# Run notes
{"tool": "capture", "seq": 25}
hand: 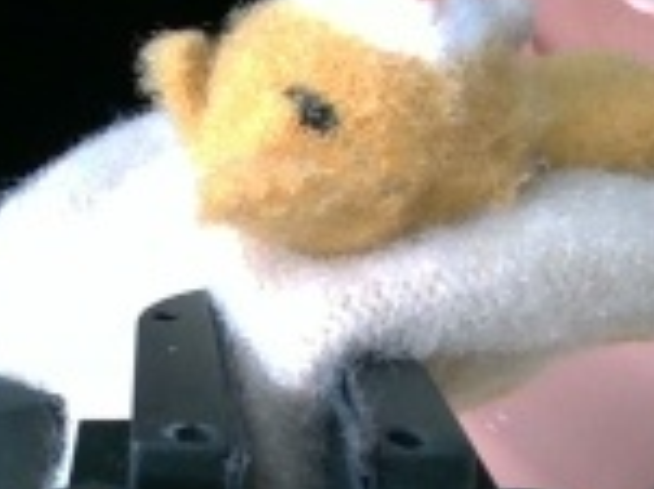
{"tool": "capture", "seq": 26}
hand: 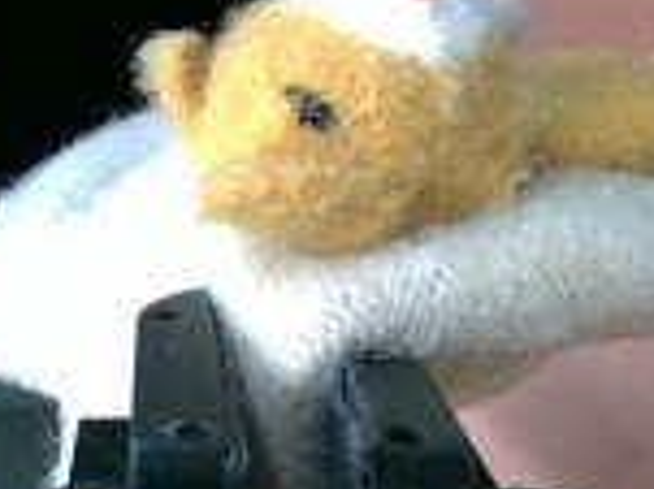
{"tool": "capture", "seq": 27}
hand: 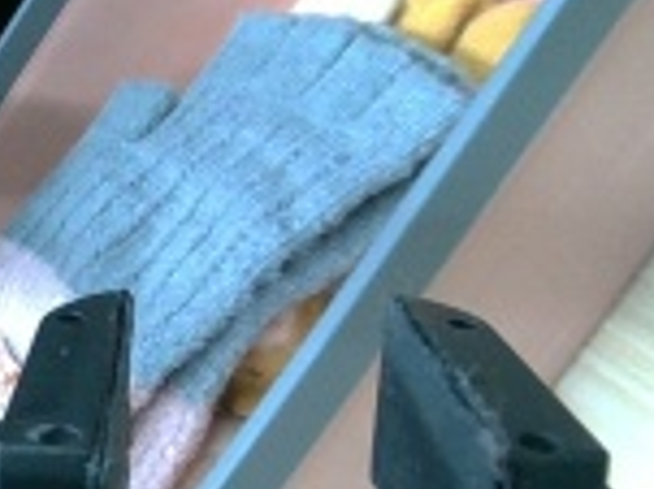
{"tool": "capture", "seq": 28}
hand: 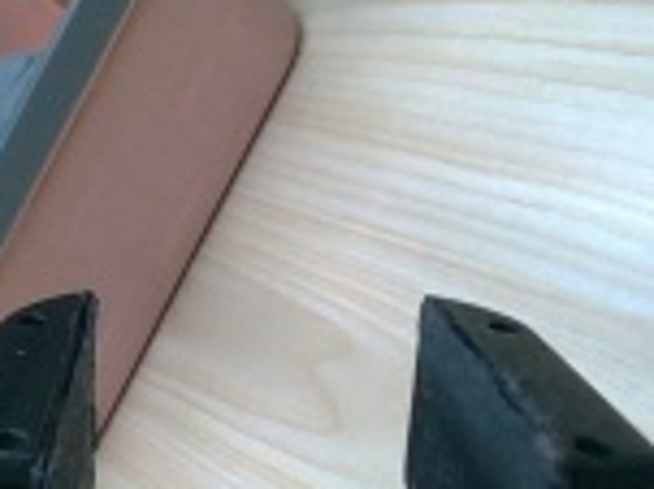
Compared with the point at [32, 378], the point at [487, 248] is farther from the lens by 0.178 meters.
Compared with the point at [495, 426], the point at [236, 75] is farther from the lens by 0.232 meters.
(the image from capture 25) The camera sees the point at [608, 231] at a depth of 0.105 meters.
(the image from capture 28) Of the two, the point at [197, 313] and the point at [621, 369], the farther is the point at [197, 313].
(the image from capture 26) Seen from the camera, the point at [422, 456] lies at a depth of 0.076 meters.
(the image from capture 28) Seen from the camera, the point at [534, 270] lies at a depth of 0.248 meters.
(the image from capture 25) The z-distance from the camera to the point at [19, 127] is 0.842 meters.
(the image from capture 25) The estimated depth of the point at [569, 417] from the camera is 0.306 meters.
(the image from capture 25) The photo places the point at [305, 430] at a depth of 0.096 meters.
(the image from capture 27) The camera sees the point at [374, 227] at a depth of 0.223 meters.
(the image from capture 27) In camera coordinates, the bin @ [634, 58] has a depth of 0.196 meters.
